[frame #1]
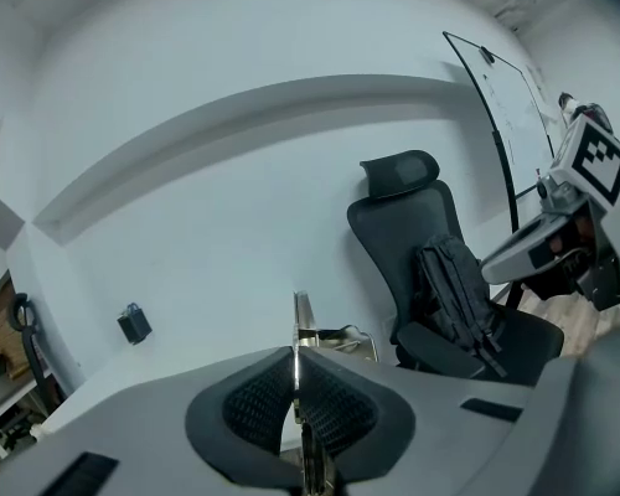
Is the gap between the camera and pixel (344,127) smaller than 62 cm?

no

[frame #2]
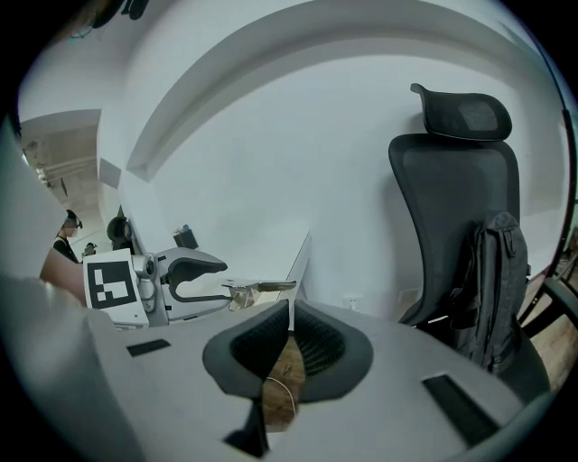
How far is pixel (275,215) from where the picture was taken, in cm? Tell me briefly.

From the lens, pixel (275,215) is about 53.6 cm away.

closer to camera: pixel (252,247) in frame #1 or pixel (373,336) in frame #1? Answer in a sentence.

Comparing pixel (252,247) in frame #1 with pixel (373,336) in frame #1, the nearer to the camera is pixel (252,247) in frame #1.

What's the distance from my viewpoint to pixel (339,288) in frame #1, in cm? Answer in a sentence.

The range from the camera to pixel (339,288) in frame #1 is 85.3 cm.

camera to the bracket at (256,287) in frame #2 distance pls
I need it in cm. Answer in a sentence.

From where the picture was taken, the bracket at (256,287) in frame #2 is about 24.2 cm away.

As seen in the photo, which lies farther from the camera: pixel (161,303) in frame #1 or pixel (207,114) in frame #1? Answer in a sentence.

Looking at pixel (161,303) in frame #1 and pixel (207,114) in frame #1, the one further back is pixel (161,303) in frame #1.

